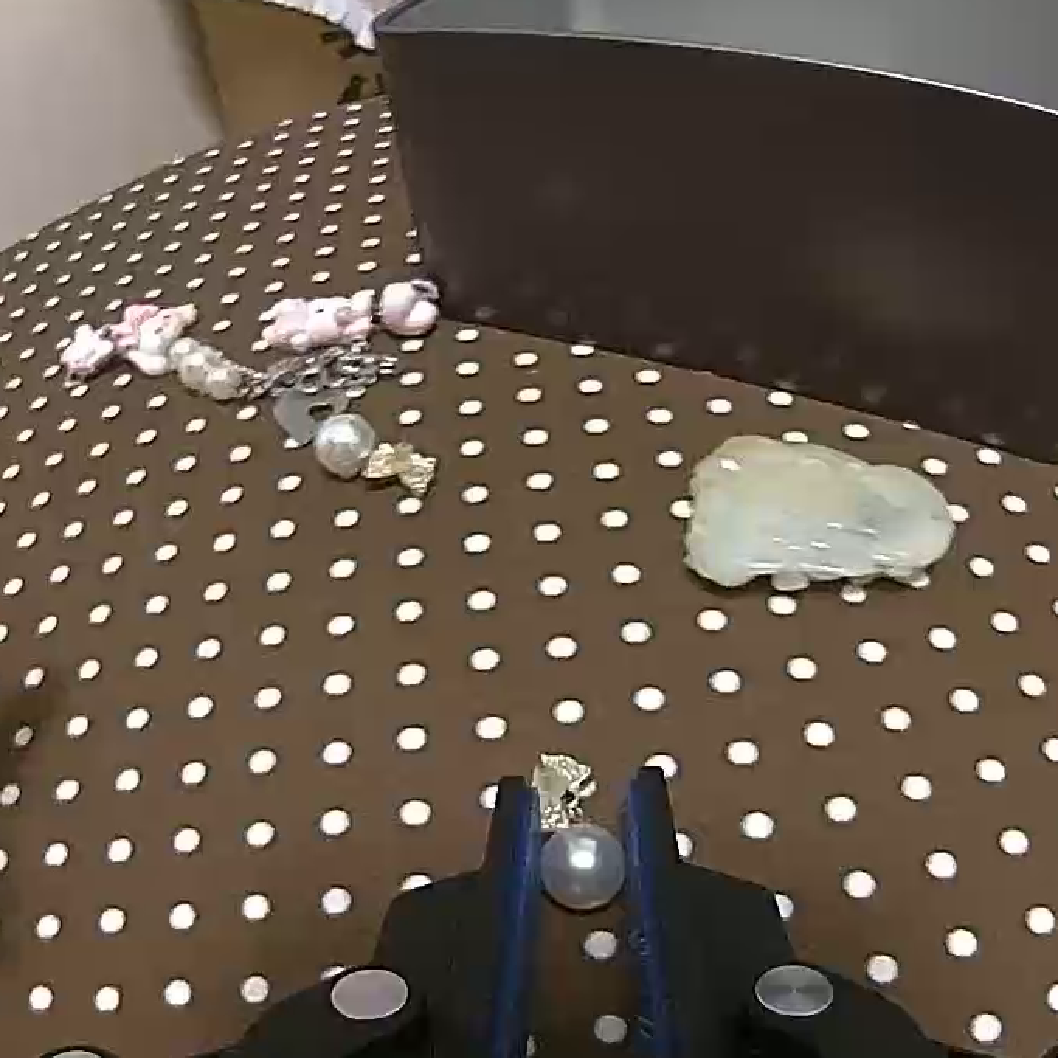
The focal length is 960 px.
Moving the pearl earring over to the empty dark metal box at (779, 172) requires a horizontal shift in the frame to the right.
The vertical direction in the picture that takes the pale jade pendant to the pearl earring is down.
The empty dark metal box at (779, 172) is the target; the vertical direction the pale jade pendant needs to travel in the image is up.
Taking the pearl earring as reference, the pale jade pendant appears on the right side in the photo.
